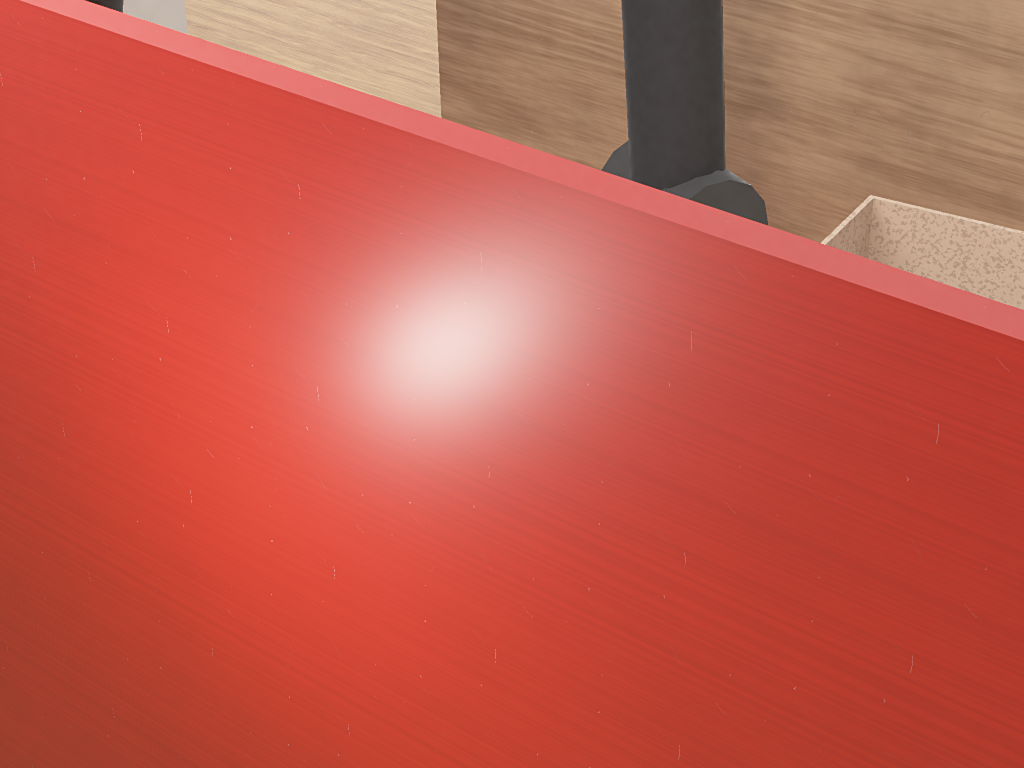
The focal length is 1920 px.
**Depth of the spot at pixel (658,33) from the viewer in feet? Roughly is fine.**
~5 feet.

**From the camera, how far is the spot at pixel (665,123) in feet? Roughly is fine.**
~5 feet.

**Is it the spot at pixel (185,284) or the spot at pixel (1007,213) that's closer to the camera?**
The spot at pixel (185,284).

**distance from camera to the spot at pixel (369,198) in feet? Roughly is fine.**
~3 feet.

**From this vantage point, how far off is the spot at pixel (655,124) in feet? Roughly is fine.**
~5 feet.

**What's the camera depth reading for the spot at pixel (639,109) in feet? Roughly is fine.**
~5 feet.

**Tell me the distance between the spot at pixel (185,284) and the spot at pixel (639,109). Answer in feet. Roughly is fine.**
~2 feet.

